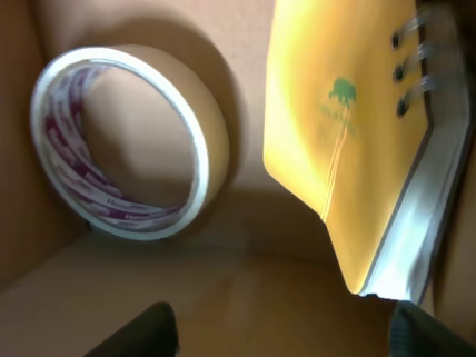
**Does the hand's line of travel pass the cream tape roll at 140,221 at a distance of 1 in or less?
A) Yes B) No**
B

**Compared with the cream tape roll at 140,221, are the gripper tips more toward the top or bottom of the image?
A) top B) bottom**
B

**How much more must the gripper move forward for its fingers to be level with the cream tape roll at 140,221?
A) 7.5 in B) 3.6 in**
B

